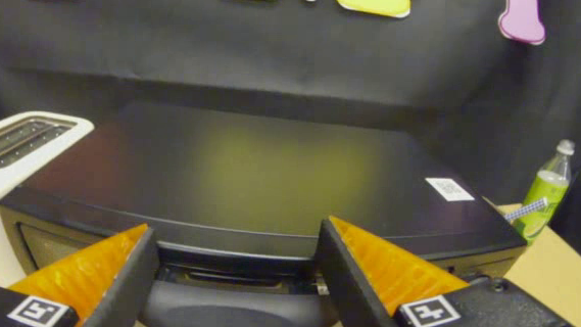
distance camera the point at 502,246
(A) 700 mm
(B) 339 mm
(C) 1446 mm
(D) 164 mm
D
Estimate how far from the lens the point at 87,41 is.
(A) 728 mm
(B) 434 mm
B
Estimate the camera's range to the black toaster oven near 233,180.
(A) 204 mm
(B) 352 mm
A
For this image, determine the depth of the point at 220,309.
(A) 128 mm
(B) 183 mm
A
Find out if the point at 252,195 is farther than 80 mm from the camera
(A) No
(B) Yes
B
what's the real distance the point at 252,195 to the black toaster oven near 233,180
21 mm
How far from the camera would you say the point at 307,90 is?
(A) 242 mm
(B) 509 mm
B
